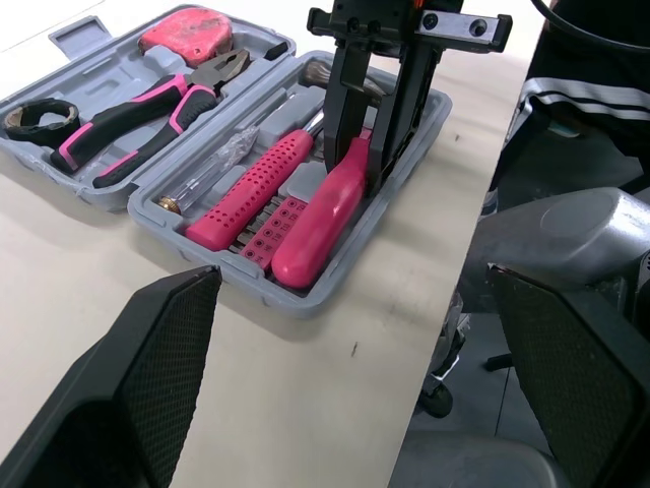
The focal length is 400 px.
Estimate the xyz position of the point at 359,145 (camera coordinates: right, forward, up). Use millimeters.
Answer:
(19, 219, 53)

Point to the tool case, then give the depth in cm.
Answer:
(305, 300), 17.7 cm

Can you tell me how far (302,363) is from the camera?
0.172 meters

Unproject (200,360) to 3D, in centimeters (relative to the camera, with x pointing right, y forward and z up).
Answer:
(-2.7, 8.7, -2.6)

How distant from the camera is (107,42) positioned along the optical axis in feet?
0.966

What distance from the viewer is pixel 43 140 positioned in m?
0.238

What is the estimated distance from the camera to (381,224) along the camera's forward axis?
21.6cm

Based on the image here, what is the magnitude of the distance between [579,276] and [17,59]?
470 mm

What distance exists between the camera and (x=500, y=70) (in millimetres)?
314

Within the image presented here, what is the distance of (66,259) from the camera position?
19.9 centimetres

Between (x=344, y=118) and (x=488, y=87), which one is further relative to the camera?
(x=488, y=87)

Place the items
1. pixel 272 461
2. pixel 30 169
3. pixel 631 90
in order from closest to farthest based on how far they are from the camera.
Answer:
pixel 272 461
pixel 30 169
pixel 631 90

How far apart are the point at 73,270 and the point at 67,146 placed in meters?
0.078

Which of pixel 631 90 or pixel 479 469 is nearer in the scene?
pixel 479 469

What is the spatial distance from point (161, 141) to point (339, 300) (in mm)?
144

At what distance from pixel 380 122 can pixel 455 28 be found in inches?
2.02

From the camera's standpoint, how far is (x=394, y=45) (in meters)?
0.178

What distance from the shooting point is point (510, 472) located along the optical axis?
0.228 metres
